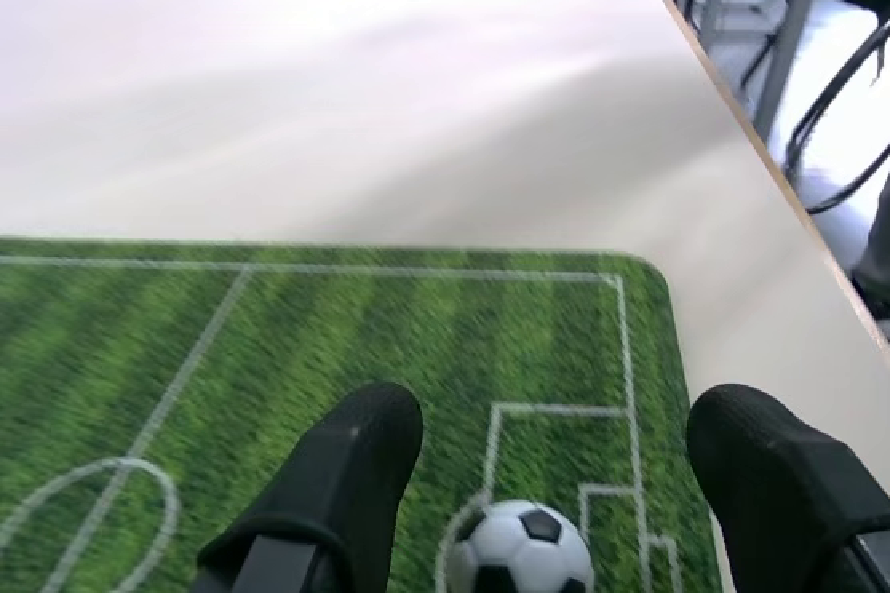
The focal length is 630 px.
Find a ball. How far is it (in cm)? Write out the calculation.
Position in the image: (516, 576)
Endpoints: (446, 575), (593, 575)
Size in the image = 593 - 446 = 147 px
Actual size ~ 2.4 cm
Depth = focal length * actual size / size in the image = 630 * 2.4 / 147 = 10.3 cm
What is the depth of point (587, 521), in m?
0.12
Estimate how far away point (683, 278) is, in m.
0.18
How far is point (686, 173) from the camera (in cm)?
22.5
